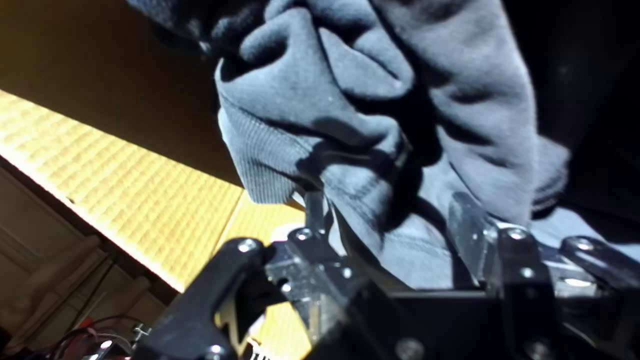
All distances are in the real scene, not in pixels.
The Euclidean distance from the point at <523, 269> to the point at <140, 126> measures 22.7 centimeters.
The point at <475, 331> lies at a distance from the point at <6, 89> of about 24.2 centimeters.
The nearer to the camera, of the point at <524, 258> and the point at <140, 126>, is the point at <524, 258>.
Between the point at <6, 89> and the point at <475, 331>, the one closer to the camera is the point at <475, 331>.
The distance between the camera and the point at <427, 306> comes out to 9.4 centimeters.
